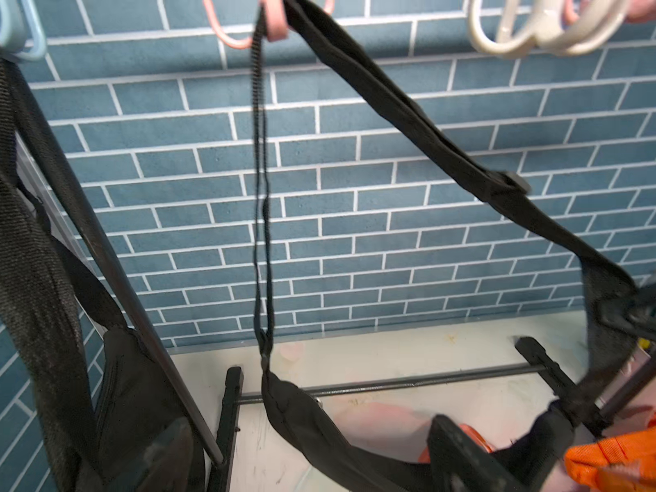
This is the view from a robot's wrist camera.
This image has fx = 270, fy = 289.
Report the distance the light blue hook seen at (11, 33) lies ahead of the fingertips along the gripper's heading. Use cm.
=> 9.6
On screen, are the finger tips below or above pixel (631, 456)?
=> above
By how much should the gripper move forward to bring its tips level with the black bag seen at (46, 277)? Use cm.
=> 6.2
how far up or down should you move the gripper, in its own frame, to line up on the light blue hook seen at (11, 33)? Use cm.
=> up: 11.9
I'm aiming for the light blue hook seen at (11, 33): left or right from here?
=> left
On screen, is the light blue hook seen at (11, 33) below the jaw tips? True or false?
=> false
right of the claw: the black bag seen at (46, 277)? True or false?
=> false
